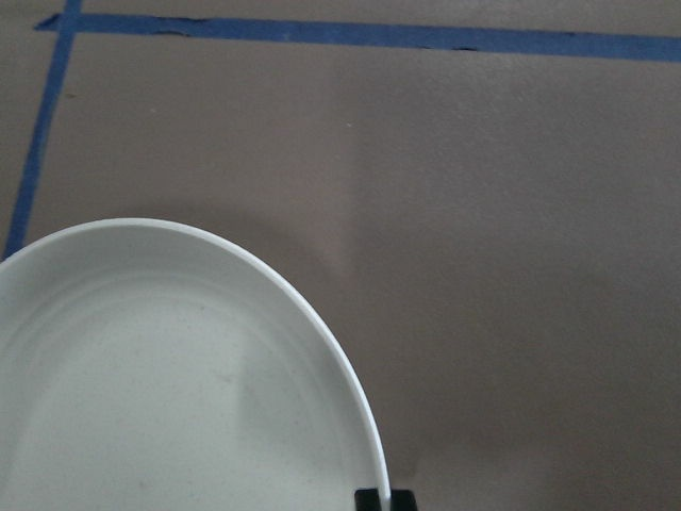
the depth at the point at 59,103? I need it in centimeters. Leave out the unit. 23.6
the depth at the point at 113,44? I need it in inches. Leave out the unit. 9.2
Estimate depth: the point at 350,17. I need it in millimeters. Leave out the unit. 214
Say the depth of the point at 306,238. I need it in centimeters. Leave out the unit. 20.5
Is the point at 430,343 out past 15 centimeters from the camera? yes
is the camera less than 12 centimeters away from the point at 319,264 no
